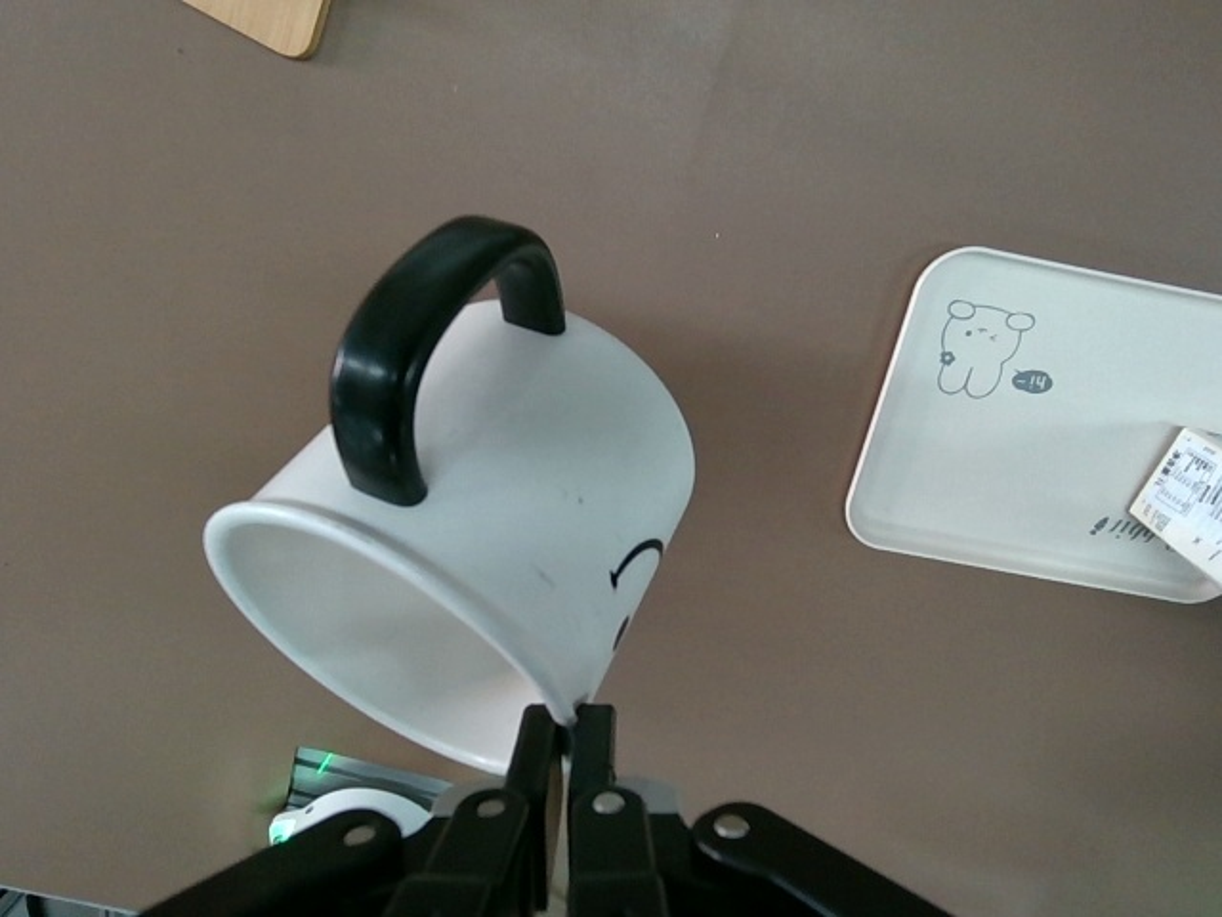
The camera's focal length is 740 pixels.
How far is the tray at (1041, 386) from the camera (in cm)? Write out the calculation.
True span ≈ 22.5 cm
Edge pixels: (1029, 574), (1084, 269)
Span in the image = √((1084 − 1029)² + (574 − 269)²) = 310 px
Distance = focal length × true span ÷ span in the image = 740 × 22.5 ÷ 310 = 53.7 cm
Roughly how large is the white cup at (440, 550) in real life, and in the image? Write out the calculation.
True span ≈ 11.1 cm
Edge pixels: (339, 693), (598, 329)
Span in the image = √((598 − 339)² + (693 − 329)²) = 447 px
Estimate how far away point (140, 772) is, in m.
0.67
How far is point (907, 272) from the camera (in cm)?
48.3
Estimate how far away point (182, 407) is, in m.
0.53
